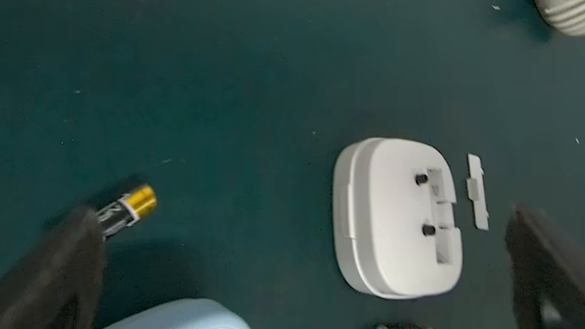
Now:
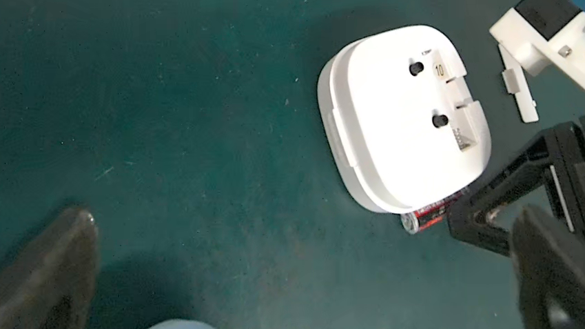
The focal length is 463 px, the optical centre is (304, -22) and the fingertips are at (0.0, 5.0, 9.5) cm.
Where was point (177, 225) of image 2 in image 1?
[206, 224]
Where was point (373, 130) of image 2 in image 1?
[378, 216]
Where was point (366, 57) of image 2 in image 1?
[386, 154]
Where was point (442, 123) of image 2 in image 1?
[429, 232]
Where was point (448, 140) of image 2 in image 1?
[430, 249]
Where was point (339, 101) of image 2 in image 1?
[356, 180]
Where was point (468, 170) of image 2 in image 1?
[441, 283]
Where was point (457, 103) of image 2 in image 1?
[443, 224]
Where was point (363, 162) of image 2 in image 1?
[362, 238]
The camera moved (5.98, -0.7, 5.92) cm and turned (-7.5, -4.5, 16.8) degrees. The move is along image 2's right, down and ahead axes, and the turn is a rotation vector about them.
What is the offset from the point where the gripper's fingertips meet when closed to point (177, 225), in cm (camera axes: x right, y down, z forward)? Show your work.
In image 1: (206, 224)
Lens distortion: small
Without the rotation = (206, 224) rotated by (7.5, 4.5, -16.8) degrees = (309, 161)
Disparity in x = 309 - 177 = 132 px
Pixels from centre = 309 - 304 = 5 px
Depth = (focal length * move right - pixels from centre * move ahead) / disparity = (463 * 5.98 - 5 * 5.92) / 132 = (2768.74 - 29.6) / 132 = 2739.14 / 132 = 20.8 cm
Right of the camera ≈ -5.7 cm
Down from the camera ≈ 10.4 cm
Offset = (right, down, depth) - fingertips = (-5.7, 10.4, 20.8) - (0.0, 5.0, 9.5) = (-5.7, 5.4, 11.3) cm
Would the fingertips close on that exact spot? no
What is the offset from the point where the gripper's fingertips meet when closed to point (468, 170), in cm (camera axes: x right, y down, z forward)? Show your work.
In image 1: (441, 283)
Lens distortion: small, but non-square pixels can throw off triangulation
Depth ≈ 25.2 cm
Right of the camera ≈ 9.0 cm
Down from the camera ≈ 9.8 cm
Offset = (right, down, depth) - fingertips = (9.0, 9.8, 25.2) - (0.0, 5.0, 9.5) = (9.0, 4.8, 15.7) cm
Would the fingertips close on that exact spot? no
